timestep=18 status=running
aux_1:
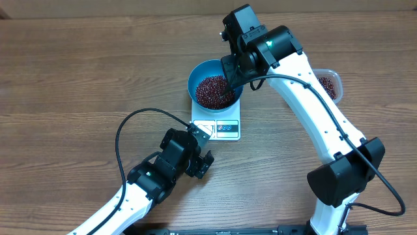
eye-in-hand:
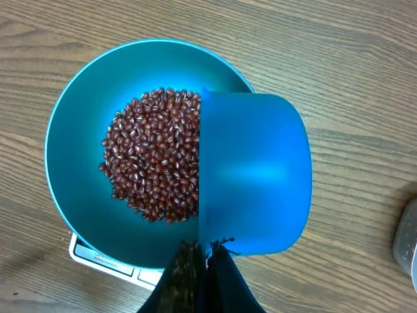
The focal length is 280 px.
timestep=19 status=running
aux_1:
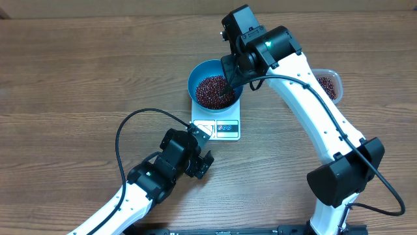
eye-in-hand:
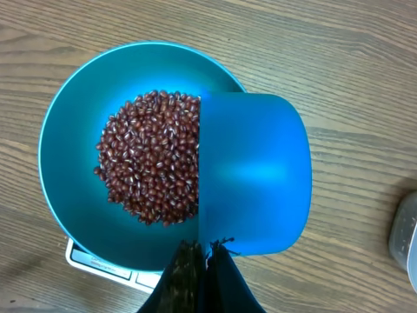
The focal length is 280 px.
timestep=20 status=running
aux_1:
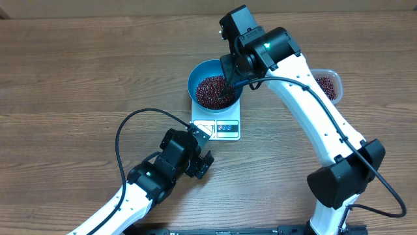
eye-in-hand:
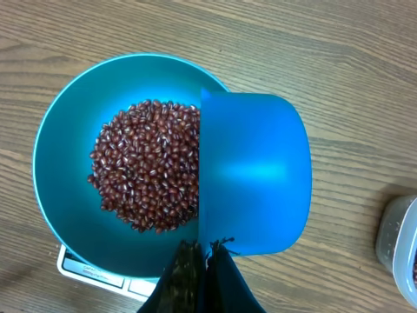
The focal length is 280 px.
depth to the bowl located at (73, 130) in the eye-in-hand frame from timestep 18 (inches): 8.9
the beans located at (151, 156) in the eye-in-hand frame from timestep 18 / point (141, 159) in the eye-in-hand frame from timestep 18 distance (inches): 0.4
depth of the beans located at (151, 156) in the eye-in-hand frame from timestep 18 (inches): 9.7
